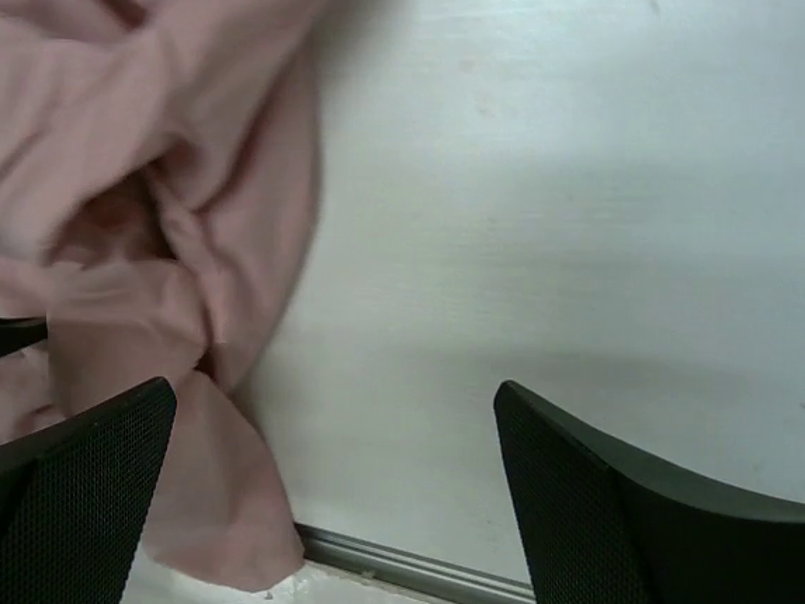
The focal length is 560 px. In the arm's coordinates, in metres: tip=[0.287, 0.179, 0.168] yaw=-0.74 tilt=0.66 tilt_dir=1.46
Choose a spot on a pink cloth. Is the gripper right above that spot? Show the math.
Pink cloth: at (110, 139)
Spot straight below the gripper: (472, 265)
Offset right in the image ≈ -0.151 m
Offset up in the image ≈ 0.060 m
Image right, in the arm's axes = (cos(yaw), sin(yaw)) = (cos(-0.74), sin(-0.74)) = (0.738, -0.674)
Image up, in the arm's axes = (-sin(yaw), cos(yaw)) = (0.674, 0.738)
Move = offset right · image right + offset up · image up = -0.151 · (0.738, -0.674) + 0.060 · (0.674, 0.738) = (-0.071, 0.146) m
New position = tip + move = (0.287, 0.179) + (-0.071, 0.146) = (0.216, 0.325) m
Distance to move = √((-0.071)² + 0.146²) = 0.162 m
Lined up (within 0.02 m)? 0.162 ≥ 0.02, so no
